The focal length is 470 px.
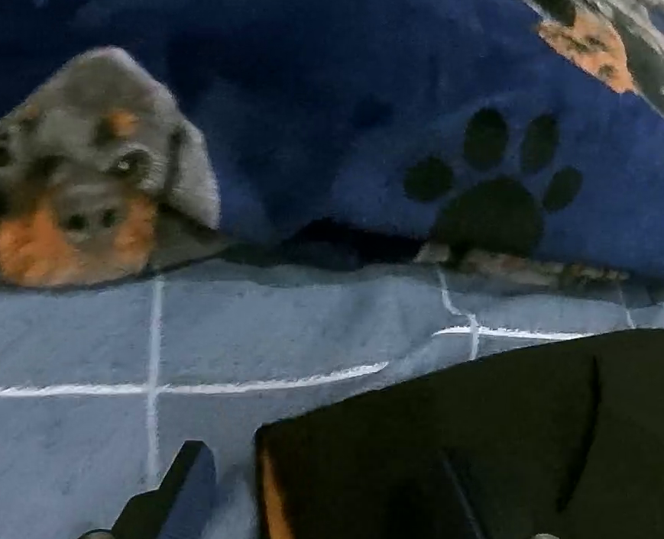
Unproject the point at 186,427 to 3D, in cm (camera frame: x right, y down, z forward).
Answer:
(-4.4, 4.7, 13.2)

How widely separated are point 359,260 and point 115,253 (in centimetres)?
9.5

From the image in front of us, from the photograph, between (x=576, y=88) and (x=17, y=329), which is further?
(x=576, y=88)

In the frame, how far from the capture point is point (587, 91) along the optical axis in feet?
0.556

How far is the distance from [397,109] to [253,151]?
0.051 metres

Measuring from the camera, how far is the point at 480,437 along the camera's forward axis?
0.128 meters

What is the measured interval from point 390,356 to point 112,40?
149mm

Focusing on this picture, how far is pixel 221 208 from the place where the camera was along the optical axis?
0.158 meters

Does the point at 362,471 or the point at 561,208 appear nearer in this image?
the point at 362,471

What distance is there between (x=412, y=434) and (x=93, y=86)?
0.479 ft

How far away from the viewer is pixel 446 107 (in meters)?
0.156

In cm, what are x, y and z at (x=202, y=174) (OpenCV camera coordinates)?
(-4.2, -3.2, 15.0)

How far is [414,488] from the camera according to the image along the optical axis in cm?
11.3

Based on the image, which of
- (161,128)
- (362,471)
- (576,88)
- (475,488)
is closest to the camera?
(475,488)

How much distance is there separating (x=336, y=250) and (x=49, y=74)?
0.445ft

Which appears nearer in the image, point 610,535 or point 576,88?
point 610,535

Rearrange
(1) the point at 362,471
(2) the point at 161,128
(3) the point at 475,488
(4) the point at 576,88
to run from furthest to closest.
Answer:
(4) the point at 576,88 > (2) the point at 161,128 > (1) the point at 362,471 > (3) the point at 475,488

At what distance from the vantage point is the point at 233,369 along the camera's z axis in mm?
149

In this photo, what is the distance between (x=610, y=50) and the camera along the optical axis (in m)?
0.182

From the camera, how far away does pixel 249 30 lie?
14.0cm

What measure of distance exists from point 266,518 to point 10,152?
14.5cm

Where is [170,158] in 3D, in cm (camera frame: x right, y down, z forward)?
(-5.2, -3.7, 14.4)

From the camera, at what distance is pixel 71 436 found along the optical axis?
0.396ft
